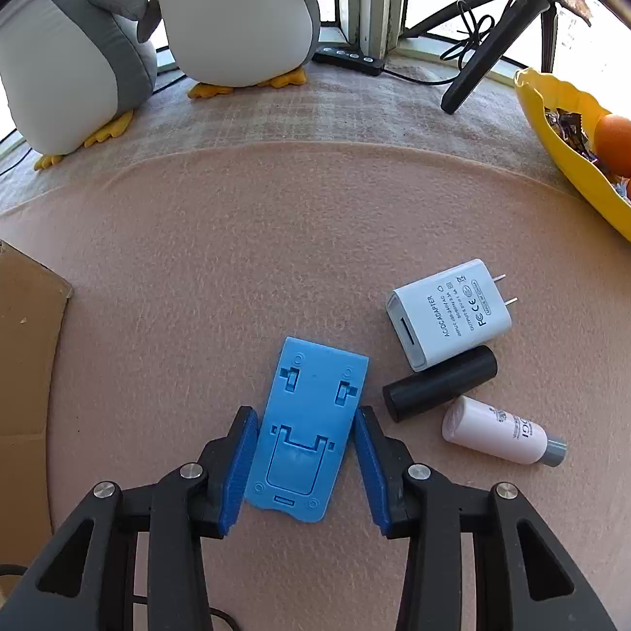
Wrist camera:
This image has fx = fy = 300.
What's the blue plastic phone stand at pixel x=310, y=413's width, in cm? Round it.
approximately 4 cm

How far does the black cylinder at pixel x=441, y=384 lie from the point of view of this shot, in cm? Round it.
approximately 11 cm

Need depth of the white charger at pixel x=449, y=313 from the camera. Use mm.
approximately 110 mm

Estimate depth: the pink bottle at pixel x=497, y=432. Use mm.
approximately 100 mm

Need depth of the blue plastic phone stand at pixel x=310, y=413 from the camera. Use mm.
approximately 120 mm

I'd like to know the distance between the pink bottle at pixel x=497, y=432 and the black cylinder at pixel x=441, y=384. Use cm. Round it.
approximately 3 cm

